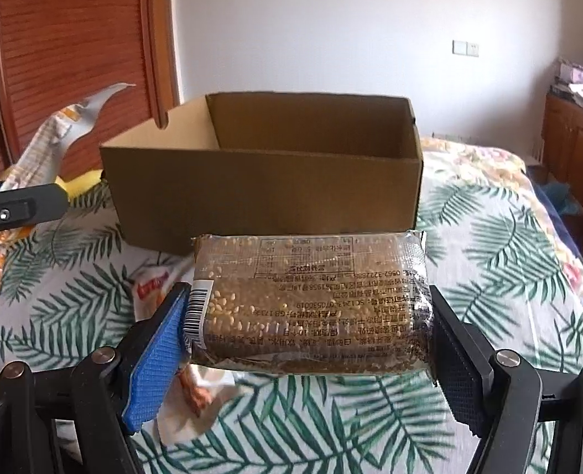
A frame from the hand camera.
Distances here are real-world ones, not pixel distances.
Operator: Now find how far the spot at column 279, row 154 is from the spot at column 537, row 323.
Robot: 25.9 cm
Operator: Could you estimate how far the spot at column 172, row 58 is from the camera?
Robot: 202.0 cm
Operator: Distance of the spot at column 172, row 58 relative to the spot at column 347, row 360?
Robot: 245.0 cm
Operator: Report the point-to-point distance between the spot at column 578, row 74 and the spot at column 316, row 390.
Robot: 206.7 cm
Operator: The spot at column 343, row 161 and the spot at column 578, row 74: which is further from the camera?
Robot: the spot at column 578, row 74
